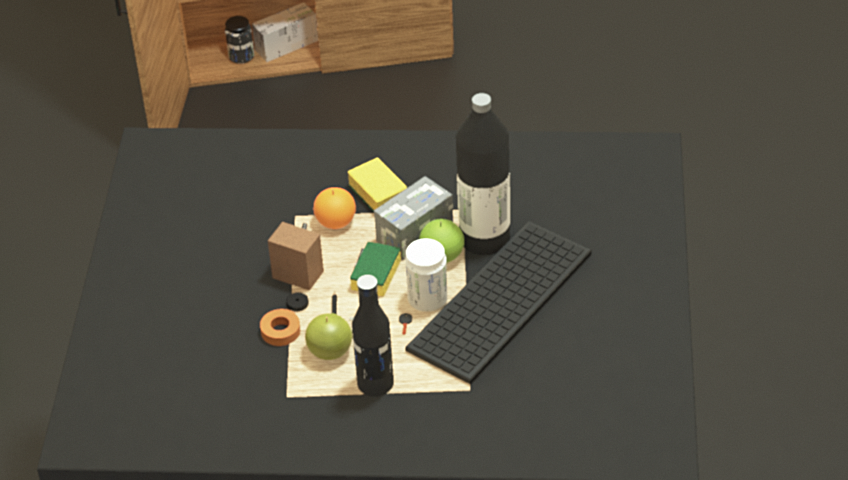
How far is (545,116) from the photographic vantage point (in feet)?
16.539

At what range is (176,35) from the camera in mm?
5006

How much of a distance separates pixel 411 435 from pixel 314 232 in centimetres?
41.4

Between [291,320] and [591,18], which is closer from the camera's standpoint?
[291,320]

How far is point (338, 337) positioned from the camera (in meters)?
3.155

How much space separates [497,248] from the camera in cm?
335.6

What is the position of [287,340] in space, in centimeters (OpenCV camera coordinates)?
(-22.4, 16.5, 322.2)

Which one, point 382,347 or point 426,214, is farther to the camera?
point 426,214

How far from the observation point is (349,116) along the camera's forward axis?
507.1 centimetres

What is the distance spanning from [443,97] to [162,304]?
6.335 ft

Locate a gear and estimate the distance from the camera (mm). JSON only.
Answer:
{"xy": [297, 302], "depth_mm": 3282}

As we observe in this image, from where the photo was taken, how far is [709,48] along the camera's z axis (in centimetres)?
521.2

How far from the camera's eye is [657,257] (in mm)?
3340

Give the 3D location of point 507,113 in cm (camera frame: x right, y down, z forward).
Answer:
(21.5, -32.6, 505.5)

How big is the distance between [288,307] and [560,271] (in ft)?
1.509

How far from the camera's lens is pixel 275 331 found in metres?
3.224

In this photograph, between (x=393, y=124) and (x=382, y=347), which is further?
(x=393, y=124)

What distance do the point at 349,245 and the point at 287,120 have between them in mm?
1724
